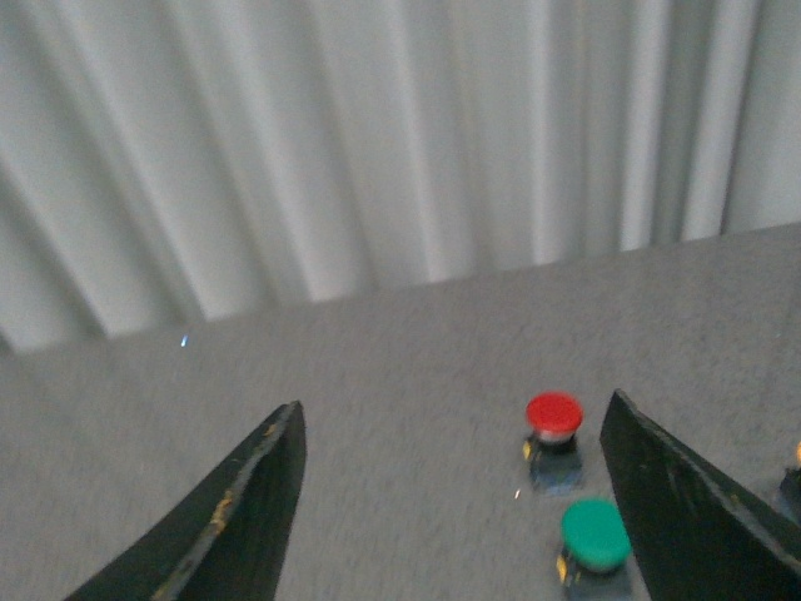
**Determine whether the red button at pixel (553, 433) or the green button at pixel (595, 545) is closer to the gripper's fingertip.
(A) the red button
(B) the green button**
(B)

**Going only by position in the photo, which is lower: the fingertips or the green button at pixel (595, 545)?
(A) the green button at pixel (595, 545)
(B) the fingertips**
(A)

